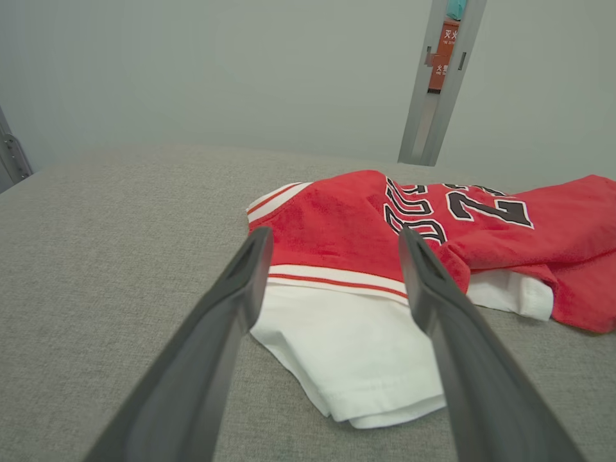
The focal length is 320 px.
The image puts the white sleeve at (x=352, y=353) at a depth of 19.1 cm.
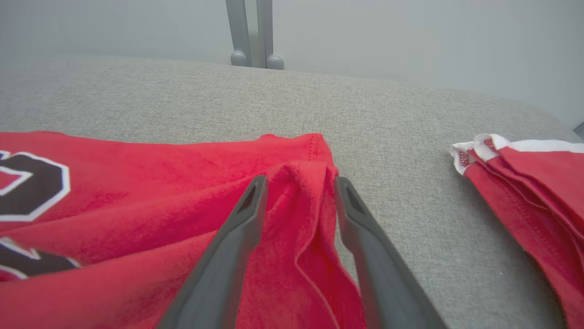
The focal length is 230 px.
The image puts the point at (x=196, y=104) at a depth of 20.8 cm.
